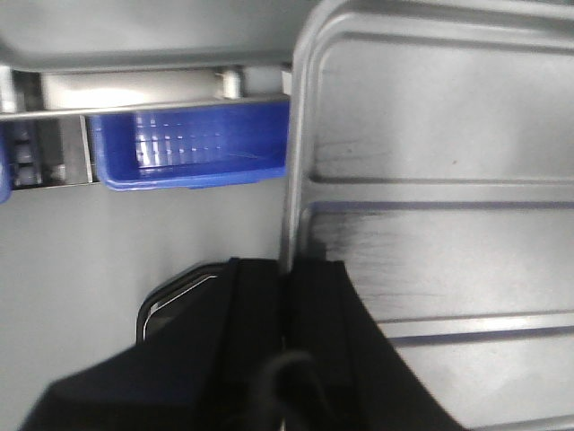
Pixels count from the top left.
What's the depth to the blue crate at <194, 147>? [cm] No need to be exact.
About 92 centimeters
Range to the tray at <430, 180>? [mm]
About 134 millimeters
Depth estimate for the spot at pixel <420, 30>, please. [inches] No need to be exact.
About 5 inches
